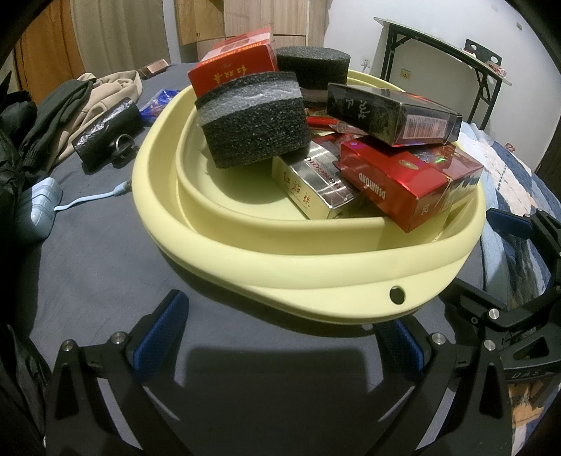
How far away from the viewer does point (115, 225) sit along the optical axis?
0.418 ft

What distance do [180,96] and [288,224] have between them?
0.485 ft

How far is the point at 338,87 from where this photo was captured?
9.7cm

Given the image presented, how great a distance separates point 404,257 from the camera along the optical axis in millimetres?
75

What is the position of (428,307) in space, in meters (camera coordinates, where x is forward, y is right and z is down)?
(0.108, 0.096, 0.047)

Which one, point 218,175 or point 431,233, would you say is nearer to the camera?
point 431,233

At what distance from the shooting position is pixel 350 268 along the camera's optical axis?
7.3 centimetres

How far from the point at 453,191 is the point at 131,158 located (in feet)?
0.810

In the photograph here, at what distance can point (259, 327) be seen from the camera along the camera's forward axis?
0.103m

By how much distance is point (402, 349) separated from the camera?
0.250 ft

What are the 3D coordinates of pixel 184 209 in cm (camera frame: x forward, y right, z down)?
(11.8, -5.4, -1.4)

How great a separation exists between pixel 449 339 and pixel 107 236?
0.802 ft

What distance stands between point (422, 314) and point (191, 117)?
216mm

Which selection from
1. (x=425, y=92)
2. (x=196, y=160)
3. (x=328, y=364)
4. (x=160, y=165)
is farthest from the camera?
(x=425, y=92)

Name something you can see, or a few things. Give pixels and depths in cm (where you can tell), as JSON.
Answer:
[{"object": "pale yellow basin", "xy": [316, 277], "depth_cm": 7.3}, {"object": "black-legged folding table", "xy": [433, 42]}, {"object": "black pouch", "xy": [105, 133], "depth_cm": 14.8}, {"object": "cable", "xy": [93, 198]}, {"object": "silver-and-cream box", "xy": [309, 182], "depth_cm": 11.7}, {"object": "red box", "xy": [403, 179], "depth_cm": 8.2}]

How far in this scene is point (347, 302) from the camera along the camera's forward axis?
0.071m

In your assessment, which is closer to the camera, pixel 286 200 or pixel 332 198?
pixel 332 198

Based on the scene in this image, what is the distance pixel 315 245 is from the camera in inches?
3.80
